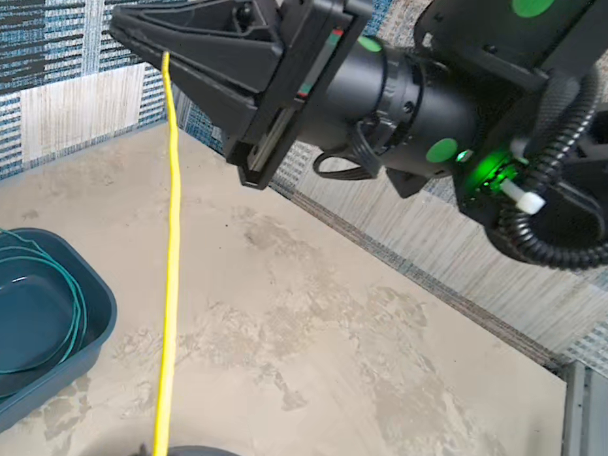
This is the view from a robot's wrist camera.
Depth reading at the point at x=492, y=355? (in cm) Approximately 69.0 cm.
How far apart, point to point, are the point at x=588, y=78 and the point at x=426, y=366? (in cm) Approximately 42.6 cm.
Tell me how much more distant the point at x=589, y=196 is than the point at x=342, y=30. (in cm) Approximately 6.0 cm.
farther from camera: the point at x=588, y=78 than the point at x=149, y=445? Answer yes or no. No.
The point at x=289, y=72 is how far from the point at x=342, y=30? (in cm) Approximately 2.6 cm.
Which has the larger distance to the camera, the point at x=289, y=72 or the point at x=426, y=366? The point at x=426, y=366.
Report the point-to-point distance between the point at x=492, y=355 and the point at x=149, y=445. (in cm) Approximately 48.4 cm.
